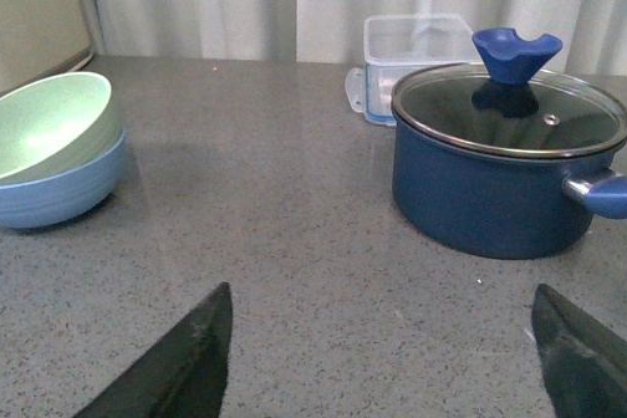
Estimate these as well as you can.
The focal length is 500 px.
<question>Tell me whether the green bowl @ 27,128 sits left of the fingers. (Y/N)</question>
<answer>Y.</answer>
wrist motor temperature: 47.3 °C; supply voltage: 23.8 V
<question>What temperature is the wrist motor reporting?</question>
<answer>The wrist motor is reporting 47.3 °C.</answer>
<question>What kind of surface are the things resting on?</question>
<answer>They are resting on a grey, speckled surface that looks like a countertop.</answer>
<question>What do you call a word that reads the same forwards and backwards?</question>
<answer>A word that reads the same in both directions is called a palindrome.</answer>
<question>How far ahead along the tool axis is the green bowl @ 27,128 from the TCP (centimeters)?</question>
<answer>31.3</answer>
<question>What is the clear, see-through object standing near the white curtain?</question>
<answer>A plastic container</answer>
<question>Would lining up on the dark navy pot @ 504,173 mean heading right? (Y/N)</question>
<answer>Y.</answer>
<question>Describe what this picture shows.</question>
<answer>Two stacked bowls, a blue pot with a glass lid and a clear plastic container sit on a speckled grey surface, with dark gripper fingers at the bottom of the view.</answer>
